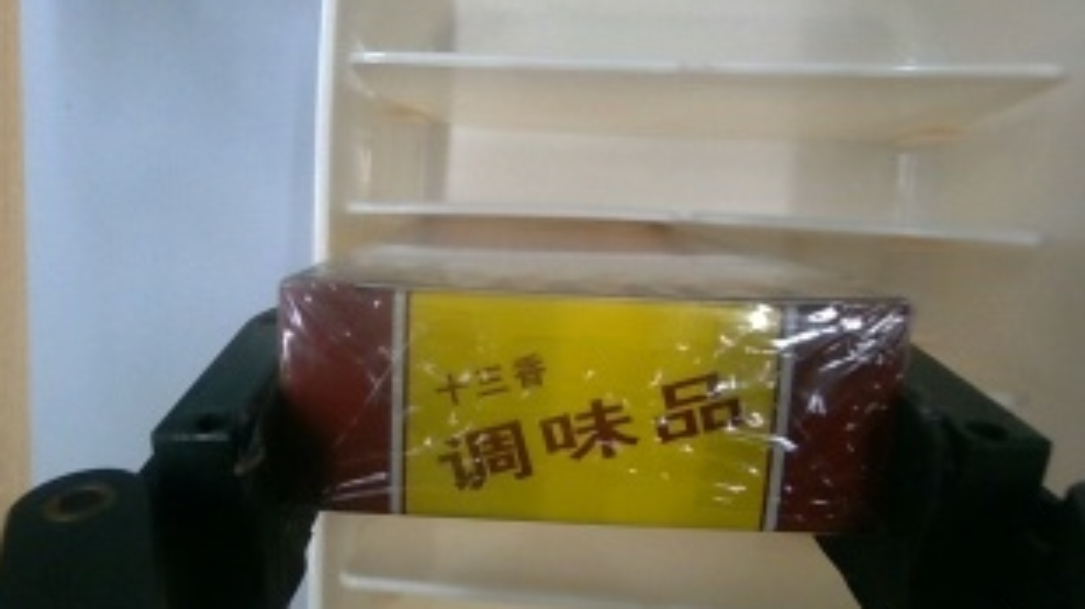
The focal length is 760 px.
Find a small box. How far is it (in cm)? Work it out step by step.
Pixel: (568, 386)
Endpoints: (281, 374), (890, 399)
Span in the image = sqrt((890 - 281)^2 + (399 - 374)^2) = 610 px
True span: about 5.3 cm
Distance from the camera = focal length * true span / span in the image = 760 * 5.3 / 610 = 6.6 cm
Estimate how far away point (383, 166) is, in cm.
18.8
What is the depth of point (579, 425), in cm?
6.5
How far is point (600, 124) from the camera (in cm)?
18.4
